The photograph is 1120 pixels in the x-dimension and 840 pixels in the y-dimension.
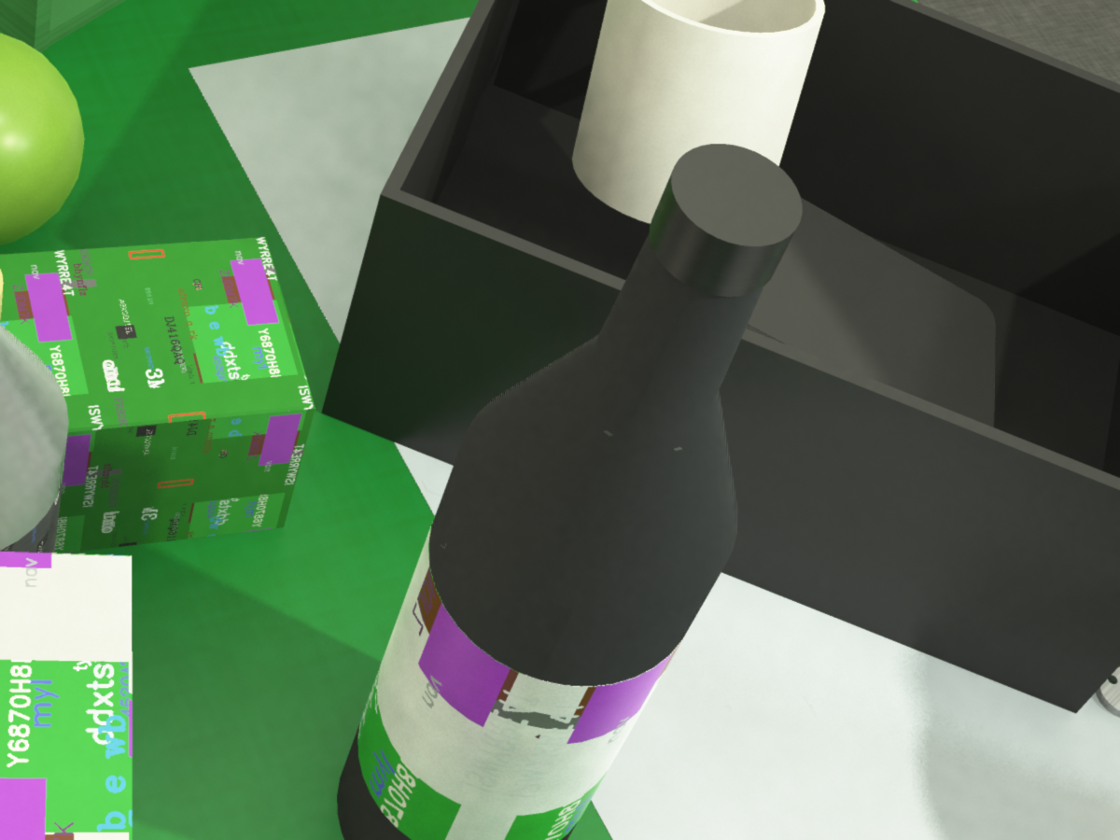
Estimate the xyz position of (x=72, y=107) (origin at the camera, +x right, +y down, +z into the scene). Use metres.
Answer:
(-0.175, -0.112, 0.755)

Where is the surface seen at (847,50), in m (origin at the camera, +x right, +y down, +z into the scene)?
(0.113, -0.146, 0.829)

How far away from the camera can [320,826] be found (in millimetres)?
675

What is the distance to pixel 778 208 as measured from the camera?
0.459 m

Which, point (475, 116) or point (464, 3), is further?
point (464, 3)

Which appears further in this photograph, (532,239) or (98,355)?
(532,239)

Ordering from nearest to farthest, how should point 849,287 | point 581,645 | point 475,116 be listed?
point 581,645, point 849,287, point 475,116

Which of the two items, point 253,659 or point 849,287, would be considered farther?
point 849,287

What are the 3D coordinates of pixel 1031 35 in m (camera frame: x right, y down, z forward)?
(0.470, -0.383, 2.090)

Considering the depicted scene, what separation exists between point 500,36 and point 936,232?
203 millimetres

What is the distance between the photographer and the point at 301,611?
2.363ft

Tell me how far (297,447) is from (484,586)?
181 millimetres

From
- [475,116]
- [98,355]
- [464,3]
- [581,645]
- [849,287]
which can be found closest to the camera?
[581,645]

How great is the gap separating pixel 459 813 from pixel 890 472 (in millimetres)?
196

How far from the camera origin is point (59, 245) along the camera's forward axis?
78.9 cm

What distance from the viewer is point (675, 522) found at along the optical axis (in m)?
0.515

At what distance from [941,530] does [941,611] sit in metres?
0.045

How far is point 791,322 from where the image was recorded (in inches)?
30.78

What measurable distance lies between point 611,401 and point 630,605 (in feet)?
0.187

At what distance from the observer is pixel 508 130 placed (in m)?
0.880

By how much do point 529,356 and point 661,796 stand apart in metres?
0.156

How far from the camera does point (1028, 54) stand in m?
0.807

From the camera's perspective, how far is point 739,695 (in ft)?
2.441
